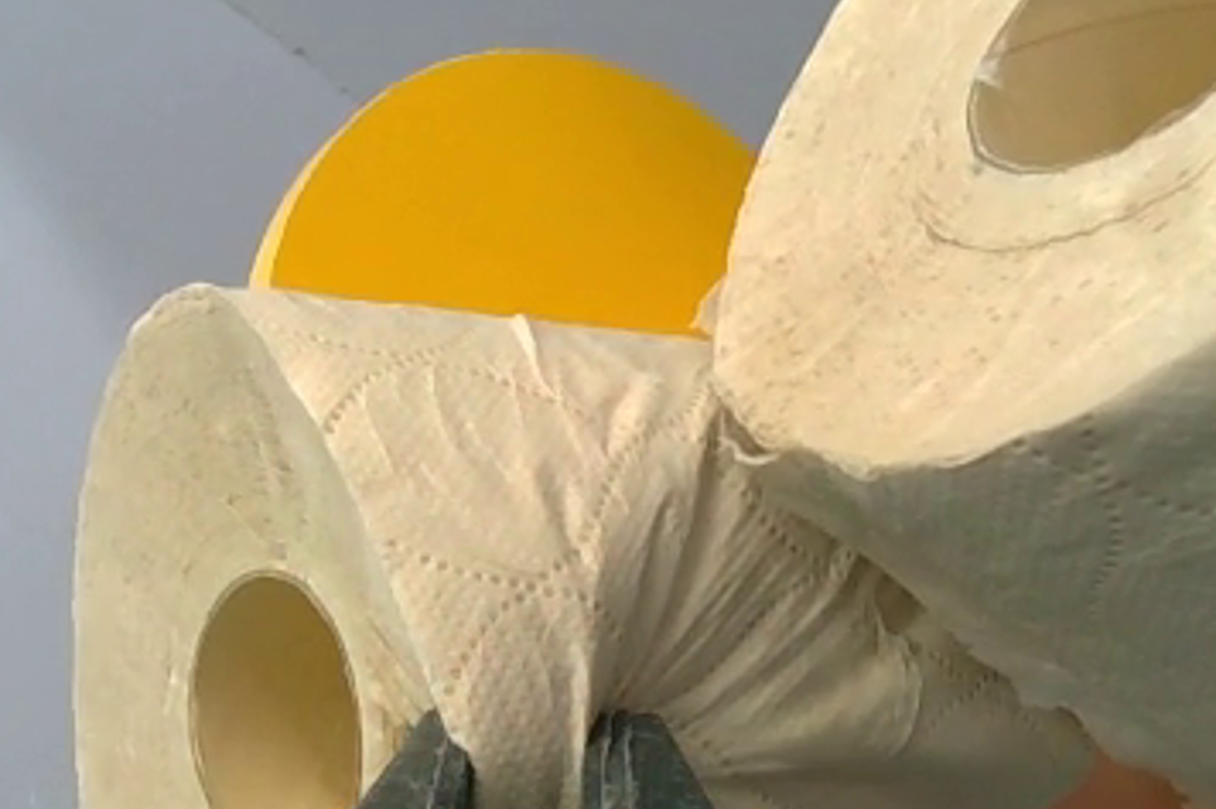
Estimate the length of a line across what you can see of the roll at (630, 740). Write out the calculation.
Real size: about 14.2 cm
Endpoints: (78, 677), (1065, 791)
Apparent size = sqrt((1065 - 78)^2 + (791 - 677)^2) = 994 px
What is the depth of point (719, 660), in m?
0.15
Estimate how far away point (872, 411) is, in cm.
13.2
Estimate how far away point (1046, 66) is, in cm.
14.0
